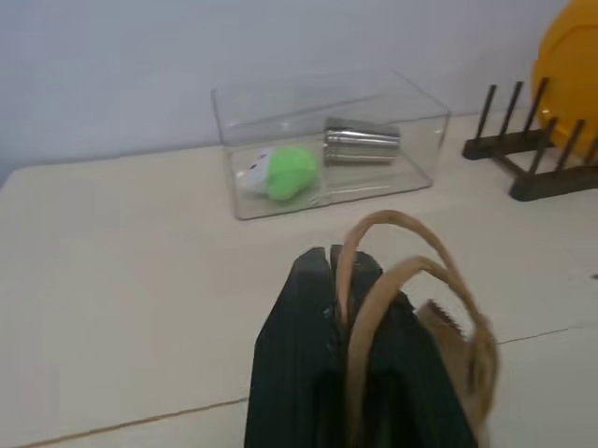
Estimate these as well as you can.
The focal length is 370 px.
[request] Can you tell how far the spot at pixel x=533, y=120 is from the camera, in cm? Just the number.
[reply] 51.7
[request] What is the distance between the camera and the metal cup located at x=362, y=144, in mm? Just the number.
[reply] 459
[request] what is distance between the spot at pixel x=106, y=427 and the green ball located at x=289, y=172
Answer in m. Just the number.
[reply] 0.283
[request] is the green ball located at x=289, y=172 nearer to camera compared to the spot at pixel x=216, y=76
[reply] Yes
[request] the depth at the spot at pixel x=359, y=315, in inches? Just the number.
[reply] 2.4
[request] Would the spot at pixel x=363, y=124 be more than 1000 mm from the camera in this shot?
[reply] No
